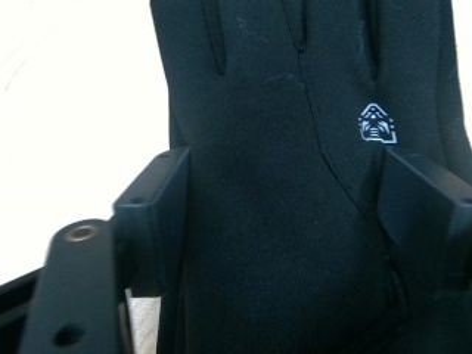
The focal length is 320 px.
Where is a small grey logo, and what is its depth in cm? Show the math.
Location: (376, 127)
Opposite edges: (359, 123), (393, 123)
Size in the image = 393 - 359 = 34 px
Real size ≈ 1.1 cm
Distance = focal length × real size / size in the image = 320 × 1.1 / 34 = 10.4 cm
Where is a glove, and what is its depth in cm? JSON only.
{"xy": [311, 81], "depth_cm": 10.8}
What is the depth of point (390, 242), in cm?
9.5
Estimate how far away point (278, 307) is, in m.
0.089
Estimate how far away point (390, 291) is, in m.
0.092
